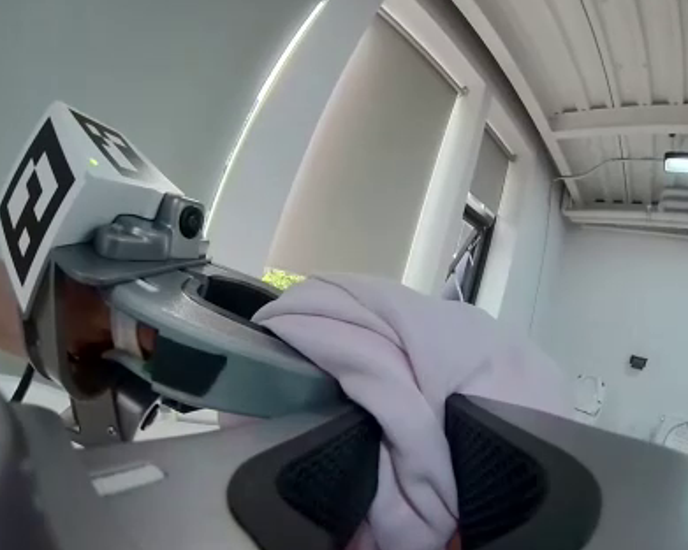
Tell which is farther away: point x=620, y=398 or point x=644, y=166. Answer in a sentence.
Checking point x=620, y=398 against point x=644, y=166, the farther from the camera turns out to be point x=620, y=398.

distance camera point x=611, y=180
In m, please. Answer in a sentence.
From the lens, point x=611, y=180 is about 1.8 m away.

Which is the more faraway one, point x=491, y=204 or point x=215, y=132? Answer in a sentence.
Between point x=215, y=132 and point x=491, y=204, the one that lies farther from the camera is point x=491, y=204.

